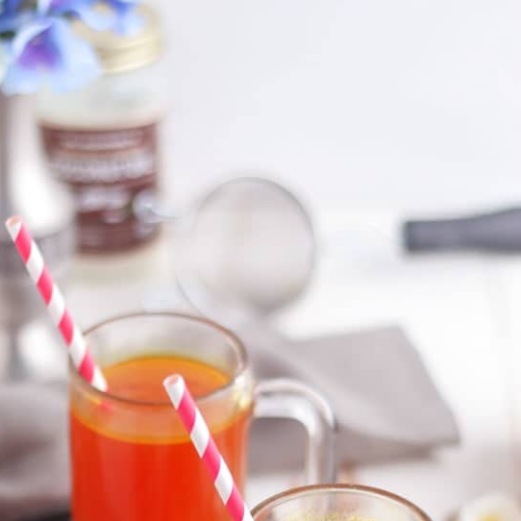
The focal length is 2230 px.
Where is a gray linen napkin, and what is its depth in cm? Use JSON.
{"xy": [355, 394], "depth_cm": 108.7}
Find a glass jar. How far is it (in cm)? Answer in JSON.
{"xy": [111, 137], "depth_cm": 117.7}
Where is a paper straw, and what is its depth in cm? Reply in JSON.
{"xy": [219, 474], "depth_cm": 80.4}
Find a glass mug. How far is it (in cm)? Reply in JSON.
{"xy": [163, 474], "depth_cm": 90.1}
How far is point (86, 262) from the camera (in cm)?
122.7
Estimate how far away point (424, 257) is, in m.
1.253
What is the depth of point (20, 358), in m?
1.144
